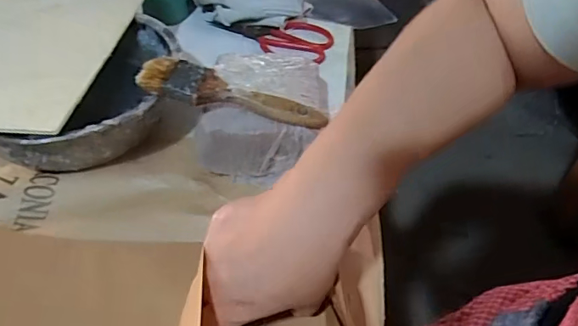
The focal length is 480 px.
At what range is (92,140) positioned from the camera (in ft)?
1.424

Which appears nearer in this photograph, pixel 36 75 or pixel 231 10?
pixel 36 75

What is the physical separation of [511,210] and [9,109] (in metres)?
1.204

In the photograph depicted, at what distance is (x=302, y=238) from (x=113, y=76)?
304mm

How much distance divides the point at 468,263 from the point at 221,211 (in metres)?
1.093

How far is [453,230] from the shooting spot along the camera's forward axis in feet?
4.143

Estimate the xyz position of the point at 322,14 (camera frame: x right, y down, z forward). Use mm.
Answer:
(51, -221, 704)

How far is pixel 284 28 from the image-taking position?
66.0 centimetres

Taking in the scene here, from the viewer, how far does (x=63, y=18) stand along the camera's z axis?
52.3 cm

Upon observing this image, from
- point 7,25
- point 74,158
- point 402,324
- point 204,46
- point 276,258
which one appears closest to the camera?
point 276,258

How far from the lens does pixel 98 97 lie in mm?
450

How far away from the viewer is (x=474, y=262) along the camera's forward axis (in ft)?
4.108

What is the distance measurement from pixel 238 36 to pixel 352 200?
438 mm

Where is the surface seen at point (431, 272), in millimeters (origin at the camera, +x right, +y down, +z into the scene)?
(368, 280, 1244)

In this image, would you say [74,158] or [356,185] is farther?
[74,158]

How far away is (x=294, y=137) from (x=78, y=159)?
7.82 inches

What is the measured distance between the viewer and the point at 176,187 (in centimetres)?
46.1

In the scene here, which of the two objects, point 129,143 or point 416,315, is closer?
point 129,143

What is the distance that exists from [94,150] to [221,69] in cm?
15.5

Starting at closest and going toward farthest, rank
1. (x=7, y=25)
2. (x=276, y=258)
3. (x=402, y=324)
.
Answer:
(x=276, y=258), (x=7, y=25), (x=402, y=324)

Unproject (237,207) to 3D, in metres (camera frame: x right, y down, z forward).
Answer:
(-0.033, 0.029, 0.312)

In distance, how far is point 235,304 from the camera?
0.971 ft

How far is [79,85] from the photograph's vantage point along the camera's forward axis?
0.445m
